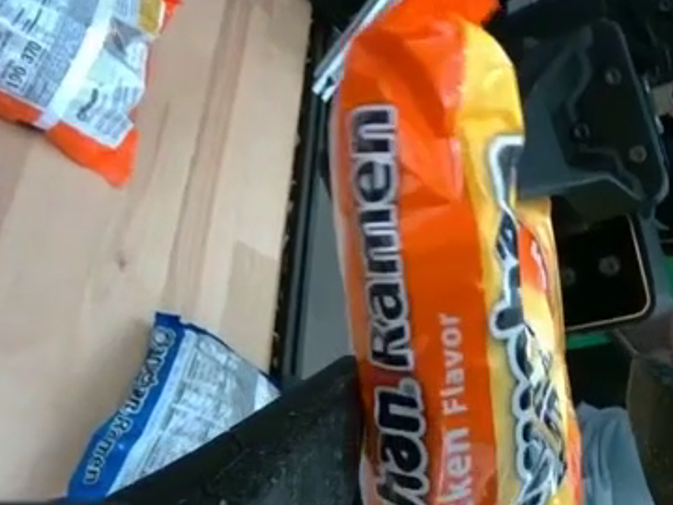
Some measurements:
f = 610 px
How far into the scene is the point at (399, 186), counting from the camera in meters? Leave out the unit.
0.093
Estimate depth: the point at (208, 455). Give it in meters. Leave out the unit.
0.071
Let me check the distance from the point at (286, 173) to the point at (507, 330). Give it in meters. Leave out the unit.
0.454
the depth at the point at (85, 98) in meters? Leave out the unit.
0.367
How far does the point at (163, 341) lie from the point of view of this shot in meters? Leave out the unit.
0.371
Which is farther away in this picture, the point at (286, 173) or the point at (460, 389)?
point at (286, 173)
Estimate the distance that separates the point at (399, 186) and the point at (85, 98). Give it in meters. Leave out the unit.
0.320
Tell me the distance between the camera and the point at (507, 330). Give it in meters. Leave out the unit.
0.092
